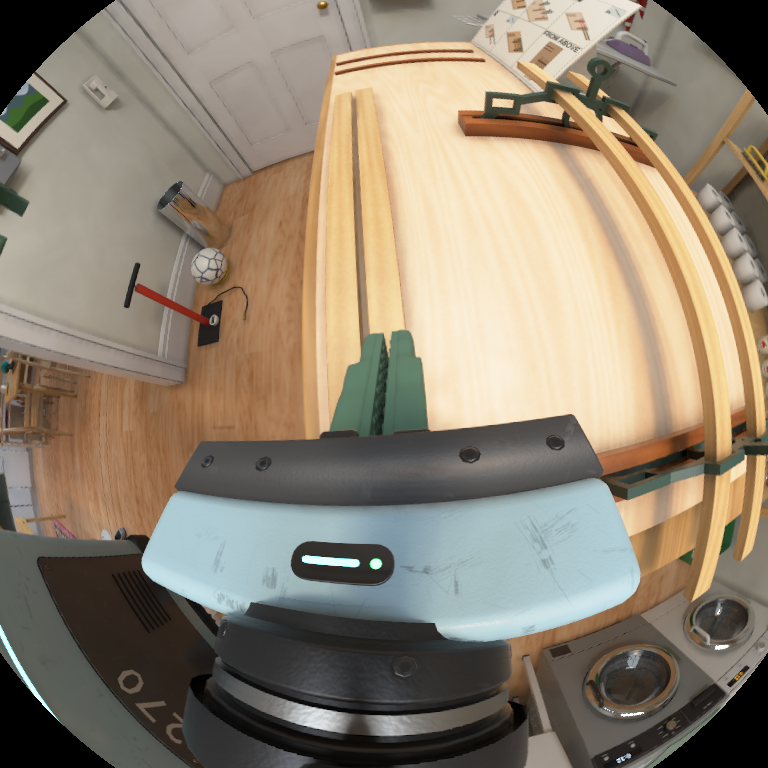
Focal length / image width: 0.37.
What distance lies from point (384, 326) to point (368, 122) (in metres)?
0.307

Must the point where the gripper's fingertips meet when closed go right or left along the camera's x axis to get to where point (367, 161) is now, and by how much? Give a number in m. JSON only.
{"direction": "left", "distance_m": 0.022}

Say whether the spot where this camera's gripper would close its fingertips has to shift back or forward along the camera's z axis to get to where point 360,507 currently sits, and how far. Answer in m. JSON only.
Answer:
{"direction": "back", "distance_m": 0.098}

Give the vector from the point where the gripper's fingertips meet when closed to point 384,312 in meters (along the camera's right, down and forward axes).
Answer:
(-0.003, -0.036, 0.062)

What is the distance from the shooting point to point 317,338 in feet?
0.771

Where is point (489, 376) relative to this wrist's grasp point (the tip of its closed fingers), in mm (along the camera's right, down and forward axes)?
(78, 14, 56)

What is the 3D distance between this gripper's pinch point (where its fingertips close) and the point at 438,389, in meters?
0.076

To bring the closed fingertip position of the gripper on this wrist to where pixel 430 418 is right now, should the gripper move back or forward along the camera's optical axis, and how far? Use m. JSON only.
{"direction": "forward", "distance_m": 0.059}

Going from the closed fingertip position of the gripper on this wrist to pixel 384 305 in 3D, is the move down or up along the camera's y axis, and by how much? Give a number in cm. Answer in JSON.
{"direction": "up", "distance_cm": 4.2}

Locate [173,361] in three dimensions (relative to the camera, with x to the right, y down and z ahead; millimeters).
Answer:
(-1104, -118, 1193)

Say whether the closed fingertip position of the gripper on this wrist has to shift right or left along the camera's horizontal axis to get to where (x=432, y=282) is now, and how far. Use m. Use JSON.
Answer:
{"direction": "right", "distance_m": 0.037}

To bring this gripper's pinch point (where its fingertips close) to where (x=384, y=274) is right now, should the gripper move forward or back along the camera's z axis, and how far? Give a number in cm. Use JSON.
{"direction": "forward", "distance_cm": 6.7}

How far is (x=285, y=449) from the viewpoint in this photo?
2.72 inches

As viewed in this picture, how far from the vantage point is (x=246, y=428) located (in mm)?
1176

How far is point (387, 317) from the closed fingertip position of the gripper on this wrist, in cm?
6.9

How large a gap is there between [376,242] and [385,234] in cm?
1.1

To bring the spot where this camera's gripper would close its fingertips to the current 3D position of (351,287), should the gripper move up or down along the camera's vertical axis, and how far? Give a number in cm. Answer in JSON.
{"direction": "up", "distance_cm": 6.0}

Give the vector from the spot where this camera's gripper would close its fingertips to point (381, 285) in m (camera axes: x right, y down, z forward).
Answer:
(-0.006, -0.060, 0.066)

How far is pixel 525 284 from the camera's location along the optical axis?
8.37 inches
